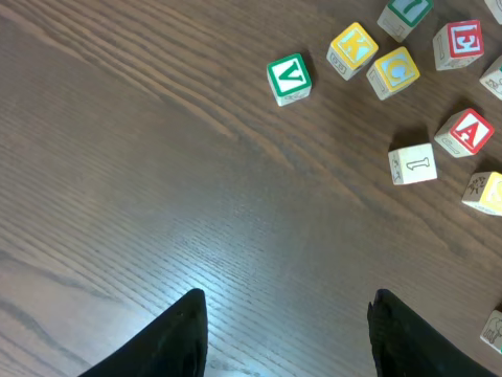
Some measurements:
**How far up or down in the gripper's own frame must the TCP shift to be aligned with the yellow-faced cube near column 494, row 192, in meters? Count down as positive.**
0.055

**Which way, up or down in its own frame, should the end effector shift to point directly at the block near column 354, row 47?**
up

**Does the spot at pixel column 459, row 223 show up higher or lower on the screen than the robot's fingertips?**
higher

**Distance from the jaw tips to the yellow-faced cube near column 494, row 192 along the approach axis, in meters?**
0.183

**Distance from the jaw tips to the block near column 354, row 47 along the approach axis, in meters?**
0.236

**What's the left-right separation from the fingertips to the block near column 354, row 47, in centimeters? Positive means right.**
5.7

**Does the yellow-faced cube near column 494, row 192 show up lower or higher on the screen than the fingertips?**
higher

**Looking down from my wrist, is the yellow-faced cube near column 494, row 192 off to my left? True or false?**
false

